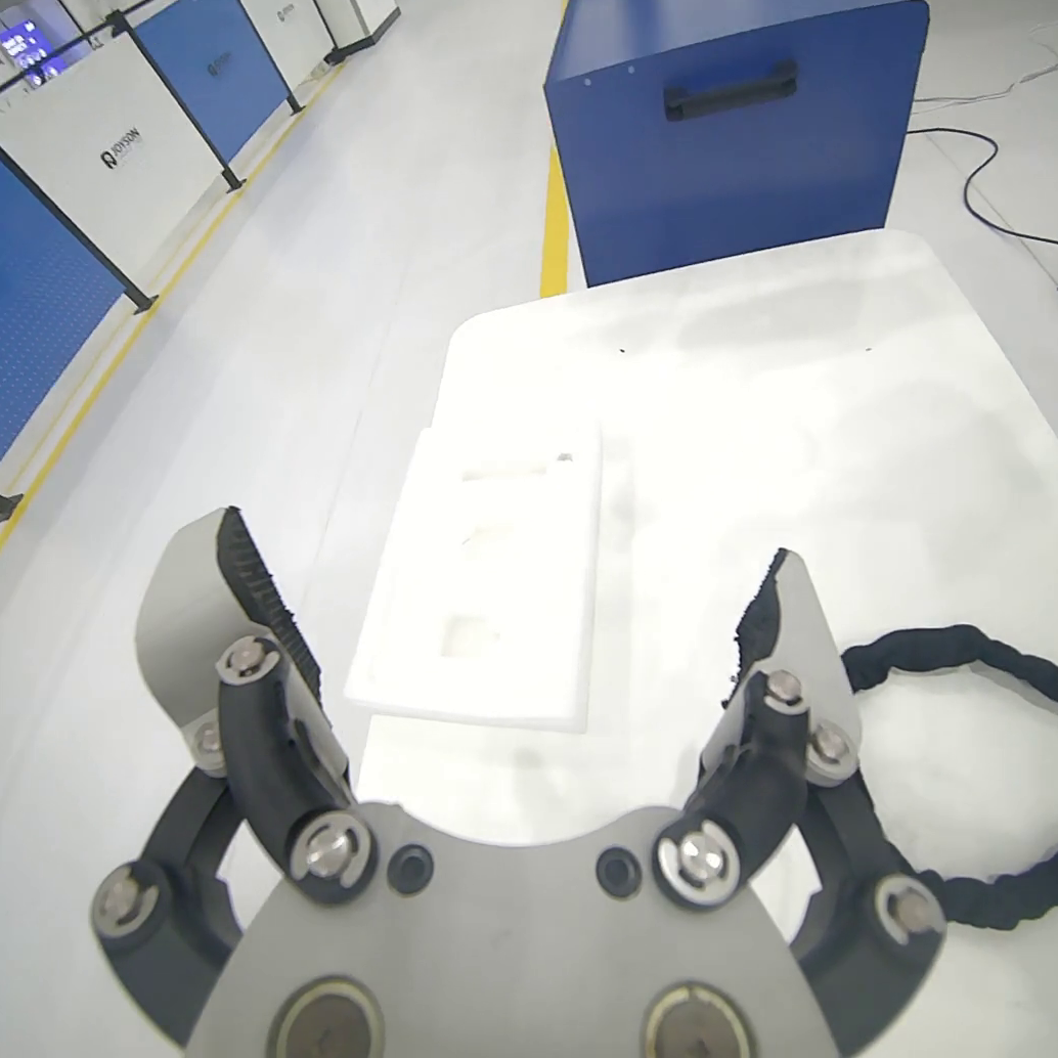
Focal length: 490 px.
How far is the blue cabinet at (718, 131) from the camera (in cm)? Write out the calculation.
Physical size ≈ 41.1 cm
Edge pixels: (553, 131), (906, 131)
Size in pixels = 906 - 553 = 353 px
Depth = focal length * physical size / size in pixels = 490 * 41.1 / 353 = 57.1 cm
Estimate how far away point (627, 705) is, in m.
0.38
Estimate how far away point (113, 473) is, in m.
1.98
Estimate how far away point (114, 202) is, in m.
2.69
